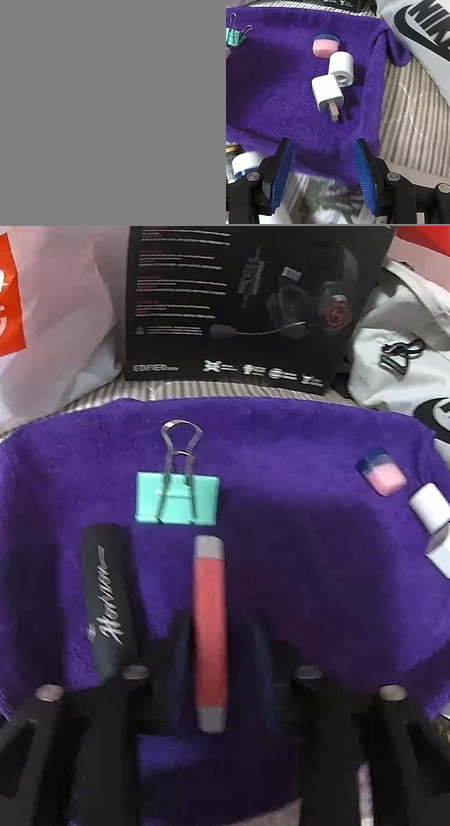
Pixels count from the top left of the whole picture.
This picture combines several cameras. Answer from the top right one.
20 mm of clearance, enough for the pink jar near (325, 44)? no
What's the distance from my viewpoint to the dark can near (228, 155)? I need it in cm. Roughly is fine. Looks like 16 cm.
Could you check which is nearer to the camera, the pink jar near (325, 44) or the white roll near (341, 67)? Should be the white roll.
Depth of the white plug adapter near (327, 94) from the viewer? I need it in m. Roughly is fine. Roughly 0.17 m.
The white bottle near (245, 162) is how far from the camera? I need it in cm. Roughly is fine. Roughly 13 cm from the viewpoint.
